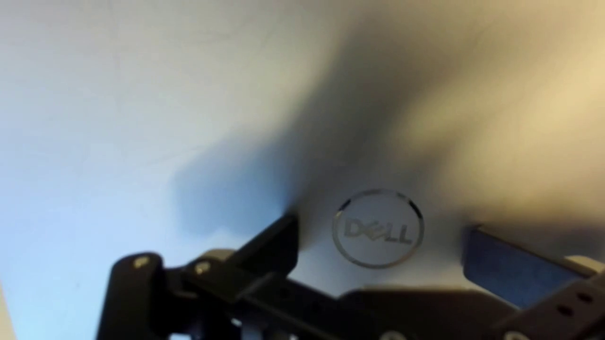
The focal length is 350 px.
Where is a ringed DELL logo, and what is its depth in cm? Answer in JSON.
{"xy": [379, 222], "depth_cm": 15.1}
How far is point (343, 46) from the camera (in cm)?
13.2
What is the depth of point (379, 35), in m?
0.130
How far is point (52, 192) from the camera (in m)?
0.153
